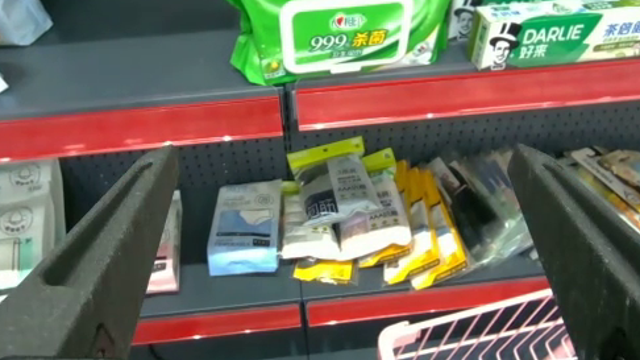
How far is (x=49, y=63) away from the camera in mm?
469

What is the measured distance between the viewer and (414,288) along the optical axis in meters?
0.730

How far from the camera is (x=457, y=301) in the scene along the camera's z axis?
0.749 meters

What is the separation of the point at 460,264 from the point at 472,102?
35.5cm

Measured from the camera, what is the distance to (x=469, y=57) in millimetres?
447

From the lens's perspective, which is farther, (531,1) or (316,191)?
(316,191)

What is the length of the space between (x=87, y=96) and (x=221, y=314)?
431 millimetres

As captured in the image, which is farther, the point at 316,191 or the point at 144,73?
the point at 316,191

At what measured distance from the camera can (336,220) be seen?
0.754m

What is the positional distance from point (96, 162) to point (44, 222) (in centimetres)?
15.1

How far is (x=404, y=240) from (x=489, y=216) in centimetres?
17.4

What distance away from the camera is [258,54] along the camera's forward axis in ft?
1.308

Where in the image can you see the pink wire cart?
[480,354]

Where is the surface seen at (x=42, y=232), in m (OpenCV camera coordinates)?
(-0.468, 0.089, 0.724)

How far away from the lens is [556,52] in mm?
431

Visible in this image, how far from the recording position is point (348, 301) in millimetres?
726

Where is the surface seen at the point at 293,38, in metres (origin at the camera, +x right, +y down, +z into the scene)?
(-0.023, -0.124, 0.382)
